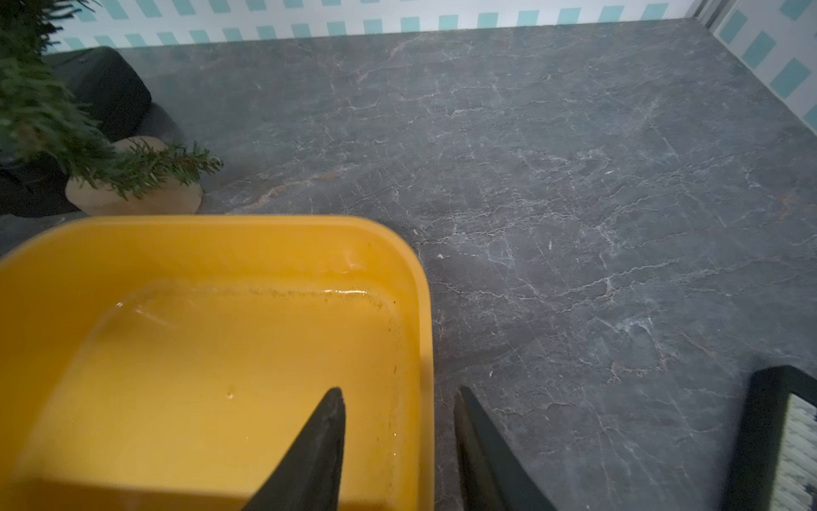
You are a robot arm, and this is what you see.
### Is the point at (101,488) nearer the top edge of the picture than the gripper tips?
No.

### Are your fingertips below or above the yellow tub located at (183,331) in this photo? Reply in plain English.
The fingertips appear below the yellow tub located at (183,331) in the photo.

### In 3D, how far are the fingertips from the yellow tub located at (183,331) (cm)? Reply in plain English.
roughly 18.8cm

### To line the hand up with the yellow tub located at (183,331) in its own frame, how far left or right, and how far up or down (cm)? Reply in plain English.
It's 15.6cm to the left and 5.1cm down in the gripper's frame.

